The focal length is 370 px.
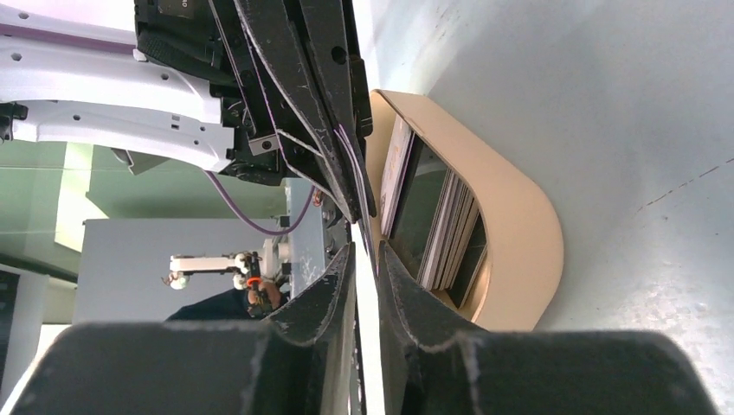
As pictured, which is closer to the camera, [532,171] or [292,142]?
[532,171]

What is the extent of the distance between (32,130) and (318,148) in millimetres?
320

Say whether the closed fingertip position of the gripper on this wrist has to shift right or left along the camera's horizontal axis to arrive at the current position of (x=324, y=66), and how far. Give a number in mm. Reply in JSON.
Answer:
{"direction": "left", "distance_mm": 21}

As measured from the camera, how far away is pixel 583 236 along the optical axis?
149 millimetres

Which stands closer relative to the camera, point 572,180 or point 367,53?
point 572,180

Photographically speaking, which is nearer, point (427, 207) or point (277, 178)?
point (427, 207)

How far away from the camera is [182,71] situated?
28.1 cm

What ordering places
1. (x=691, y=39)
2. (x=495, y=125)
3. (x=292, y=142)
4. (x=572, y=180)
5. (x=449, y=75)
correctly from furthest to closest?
(x=449, y=75) → (x=292, y=142) → (x=495, y=125) → (x=572, y=180) → (x=691, y=39)

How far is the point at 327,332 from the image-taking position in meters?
0.065

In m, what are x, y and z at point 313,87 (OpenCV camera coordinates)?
(-0.027, -0.058, 0.180)

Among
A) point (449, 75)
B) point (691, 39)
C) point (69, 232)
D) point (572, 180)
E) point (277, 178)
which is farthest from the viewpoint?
point (69, 232)

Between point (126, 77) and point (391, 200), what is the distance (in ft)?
0.772

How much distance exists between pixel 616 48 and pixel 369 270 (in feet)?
0.992

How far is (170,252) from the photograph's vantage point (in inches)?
82.91

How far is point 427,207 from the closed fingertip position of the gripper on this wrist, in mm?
74

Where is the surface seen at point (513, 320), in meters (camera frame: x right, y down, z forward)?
(0.059, 0.046, 0.153)

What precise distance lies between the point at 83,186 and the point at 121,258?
0.438 metres

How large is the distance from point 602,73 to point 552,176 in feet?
0.147

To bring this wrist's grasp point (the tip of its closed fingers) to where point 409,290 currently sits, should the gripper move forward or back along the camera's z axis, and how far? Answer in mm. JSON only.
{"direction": "back", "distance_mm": 54}

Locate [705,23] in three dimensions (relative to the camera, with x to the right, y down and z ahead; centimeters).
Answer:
(9.9, -5.5, 11.0)

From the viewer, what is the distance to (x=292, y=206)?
3.096 ft

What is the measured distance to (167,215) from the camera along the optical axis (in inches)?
89.12

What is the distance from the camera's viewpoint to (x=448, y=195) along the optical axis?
0.644 feet

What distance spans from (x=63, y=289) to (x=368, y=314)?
410.5cm

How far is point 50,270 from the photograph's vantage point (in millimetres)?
2966

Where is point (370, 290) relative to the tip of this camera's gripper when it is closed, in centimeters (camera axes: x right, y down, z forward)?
(0.1, 7.1, 24.7)

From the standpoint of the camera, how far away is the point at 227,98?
315 millimetres
